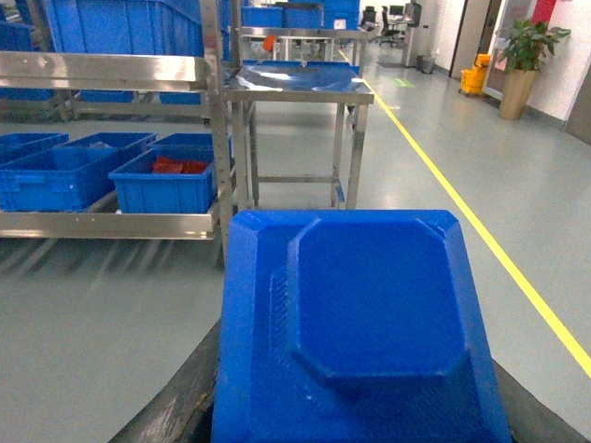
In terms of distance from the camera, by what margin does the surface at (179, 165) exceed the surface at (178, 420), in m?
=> 1.684 meters.
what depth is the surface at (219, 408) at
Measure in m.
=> 0.060 meters.
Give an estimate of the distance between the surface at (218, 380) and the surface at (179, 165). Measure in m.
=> 1.782 meters.
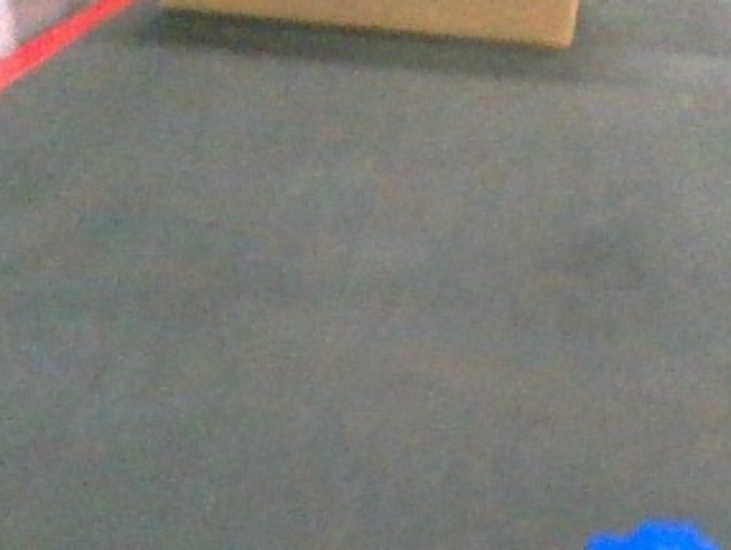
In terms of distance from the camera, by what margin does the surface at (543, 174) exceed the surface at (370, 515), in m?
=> 0.368 meters.
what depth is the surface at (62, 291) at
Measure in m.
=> 0.646 meters.
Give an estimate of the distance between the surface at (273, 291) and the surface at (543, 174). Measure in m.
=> 0.282 meters.
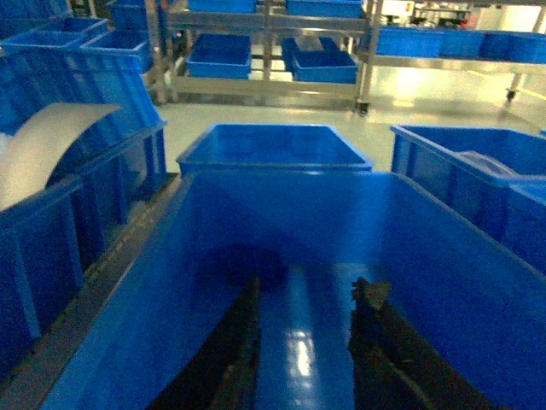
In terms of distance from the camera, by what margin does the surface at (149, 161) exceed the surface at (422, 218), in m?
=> 0.375 meters.
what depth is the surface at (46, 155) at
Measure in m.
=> 0.419 meters.
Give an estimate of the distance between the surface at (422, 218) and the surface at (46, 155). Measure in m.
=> 0.469 meters.
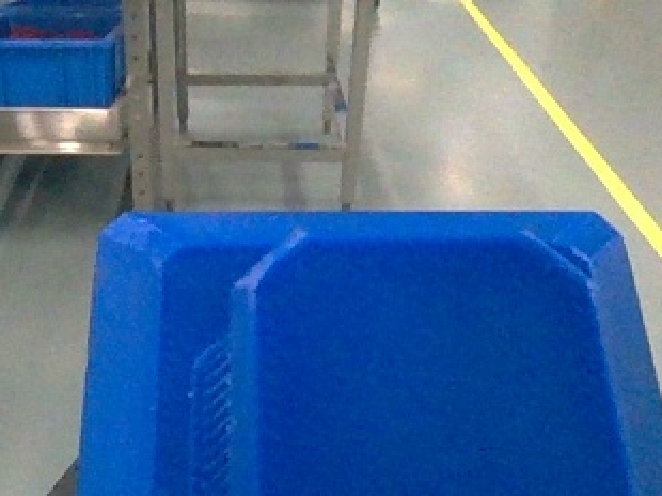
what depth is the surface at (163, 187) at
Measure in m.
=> 2.266 meters.
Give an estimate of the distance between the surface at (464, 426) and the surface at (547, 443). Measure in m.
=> 0.006 meters.
